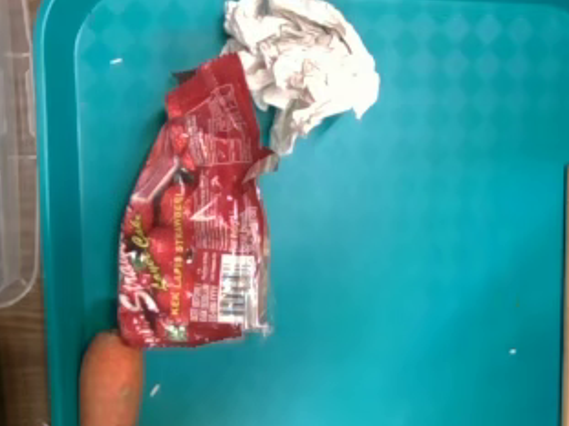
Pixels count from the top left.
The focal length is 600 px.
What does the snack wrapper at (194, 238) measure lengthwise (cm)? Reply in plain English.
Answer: From one end to the other, the snack wrapper at (194, 238) is roughly 12.6 cm.
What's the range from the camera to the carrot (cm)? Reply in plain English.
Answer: The photo places the carrot at a depth of 27.7 cm.
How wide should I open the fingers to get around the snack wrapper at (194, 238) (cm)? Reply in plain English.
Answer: Measured across, the snack wrapper at (194, 238) comes to 6.2 cm.
